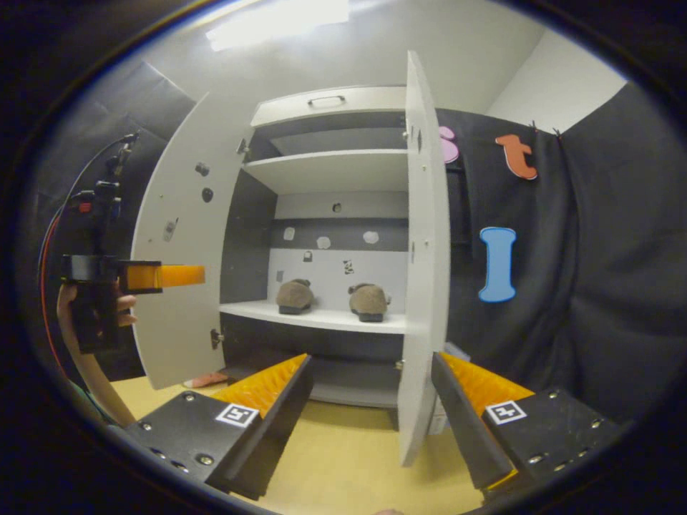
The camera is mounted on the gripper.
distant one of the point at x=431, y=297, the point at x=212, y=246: The point at x=212, y=246.
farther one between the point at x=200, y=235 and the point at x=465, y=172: The point at x=465, y=172.
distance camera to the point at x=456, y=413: 7.6cm.
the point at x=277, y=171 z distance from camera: 62.1cm.
